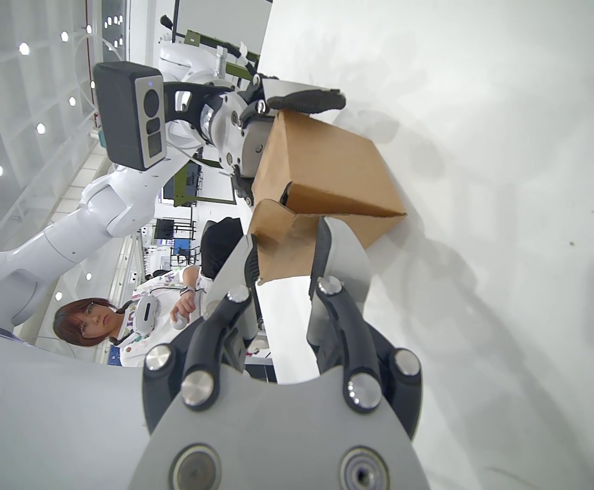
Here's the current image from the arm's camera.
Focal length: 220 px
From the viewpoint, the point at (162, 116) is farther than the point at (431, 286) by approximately 2.9 centimeters.
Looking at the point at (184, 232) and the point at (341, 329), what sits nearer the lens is the point at (341, 329).
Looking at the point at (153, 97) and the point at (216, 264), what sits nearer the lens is the point at (153, 97).
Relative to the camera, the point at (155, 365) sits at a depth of 6.1 centimeters.
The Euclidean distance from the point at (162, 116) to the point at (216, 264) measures 68.2 centimeters.
